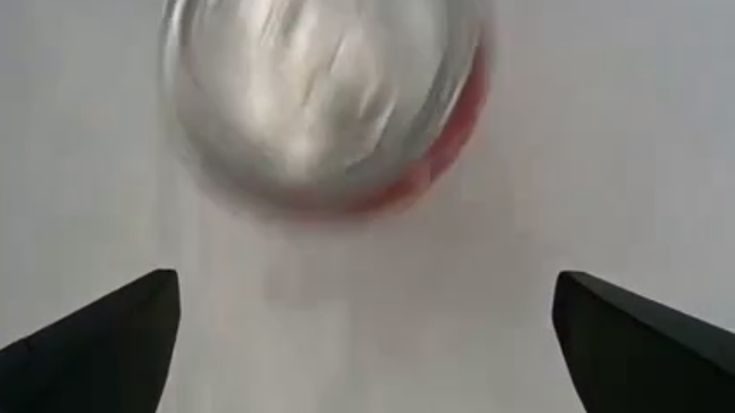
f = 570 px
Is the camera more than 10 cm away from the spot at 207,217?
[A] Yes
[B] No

[A] Yes

